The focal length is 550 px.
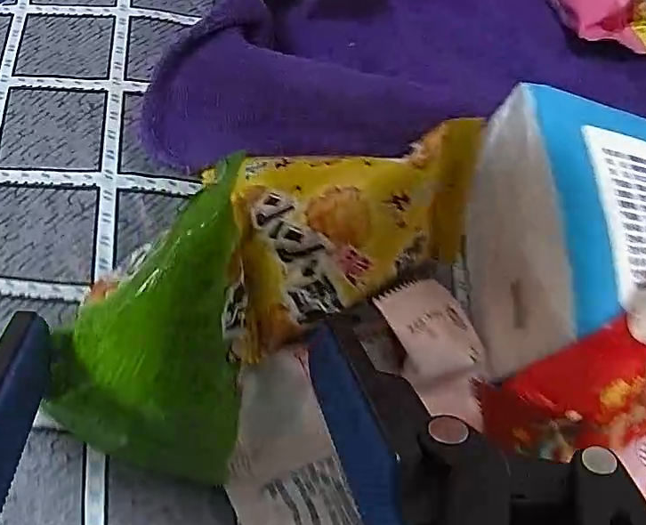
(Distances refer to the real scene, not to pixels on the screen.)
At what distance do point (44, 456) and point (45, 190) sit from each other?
85 mm

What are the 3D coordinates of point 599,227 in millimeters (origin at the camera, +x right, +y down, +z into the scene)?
(89, -8, 158)

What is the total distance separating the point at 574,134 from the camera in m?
0.169

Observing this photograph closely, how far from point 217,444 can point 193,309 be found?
0.039 metres

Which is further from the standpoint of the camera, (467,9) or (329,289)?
(467,9)

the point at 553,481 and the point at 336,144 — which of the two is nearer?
the point at 553,481

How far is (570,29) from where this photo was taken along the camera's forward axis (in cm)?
29.7

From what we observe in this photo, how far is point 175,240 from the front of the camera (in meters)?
0.110

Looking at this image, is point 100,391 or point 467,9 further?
point 467,9

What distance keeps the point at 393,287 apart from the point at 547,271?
0.161 feet

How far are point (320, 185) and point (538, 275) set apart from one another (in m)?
0.075

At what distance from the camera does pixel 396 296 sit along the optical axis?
0.529 feet

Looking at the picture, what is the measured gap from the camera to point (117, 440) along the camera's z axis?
0.404 feet

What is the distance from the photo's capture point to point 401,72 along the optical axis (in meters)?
0.229

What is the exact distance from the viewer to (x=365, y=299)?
157 millimetres

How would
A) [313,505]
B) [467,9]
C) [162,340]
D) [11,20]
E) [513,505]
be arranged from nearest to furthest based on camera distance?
[513,505] → [162,340] → [313,505] → [11,20] → [467,9]

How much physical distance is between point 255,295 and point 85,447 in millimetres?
65

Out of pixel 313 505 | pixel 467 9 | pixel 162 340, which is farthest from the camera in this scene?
pixel 467 9

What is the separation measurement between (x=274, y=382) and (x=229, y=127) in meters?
0.080

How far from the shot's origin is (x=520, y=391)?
0.449 ft

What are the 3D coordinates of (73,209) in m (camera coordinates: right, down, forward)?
(-0.079, -0.016, 0.160)

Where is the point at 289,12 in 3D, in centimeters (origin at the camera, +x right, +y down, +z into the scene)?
(-1.1, -10.6, 21.7)

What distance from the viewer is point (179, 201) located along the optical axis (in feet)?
0.571
